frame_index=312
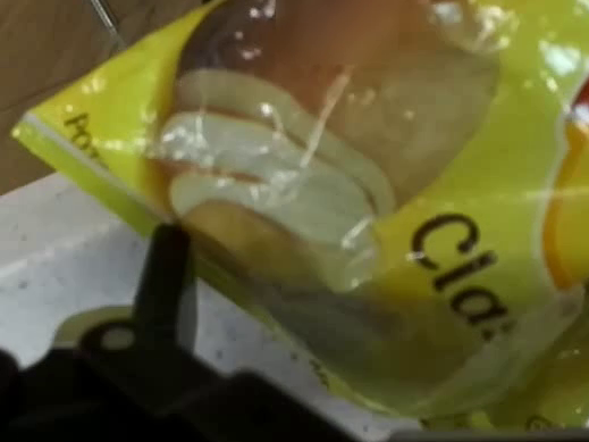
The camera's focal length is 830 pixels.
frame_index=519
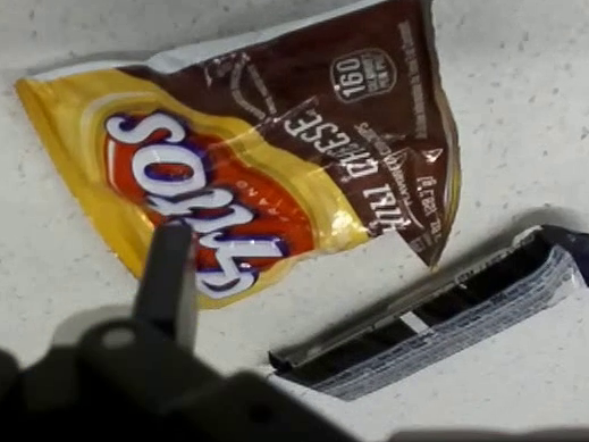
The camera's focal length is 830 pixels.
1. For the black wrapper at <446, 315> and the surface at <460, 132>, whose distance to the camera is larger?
The black wrapper at <446, 315>.
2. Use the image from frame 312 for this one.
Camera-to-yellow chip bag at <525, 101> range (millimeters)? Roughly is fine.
About 117mm.
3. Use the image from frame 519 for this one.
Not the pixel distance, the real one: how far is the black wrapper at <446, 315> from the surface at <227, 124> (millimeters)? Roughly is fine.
About 141mm.
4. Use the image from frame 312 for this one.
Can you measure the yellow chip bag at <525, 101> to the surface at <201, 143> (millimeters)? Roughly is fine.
About 48mm.
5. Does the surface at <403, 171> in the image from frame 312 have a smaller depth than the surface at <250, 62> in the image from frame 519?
Yes.
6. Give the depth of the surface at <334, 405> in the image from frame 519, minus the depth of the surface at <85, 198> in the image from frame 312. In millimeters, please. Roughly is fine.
260mm.
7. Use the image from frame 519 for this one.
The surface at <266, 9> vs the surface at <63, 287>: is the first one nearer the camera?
Yes.
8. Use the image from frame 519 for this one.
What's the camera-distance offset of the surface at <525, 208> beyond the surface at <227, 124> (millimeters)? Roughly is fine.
About 69mm.
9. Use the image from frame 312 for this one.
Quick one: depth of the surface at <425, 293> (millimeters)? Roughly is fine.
About 130mm.
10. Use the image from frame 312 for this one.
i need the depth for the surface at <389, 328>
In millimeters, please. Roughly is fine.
About 135mm.
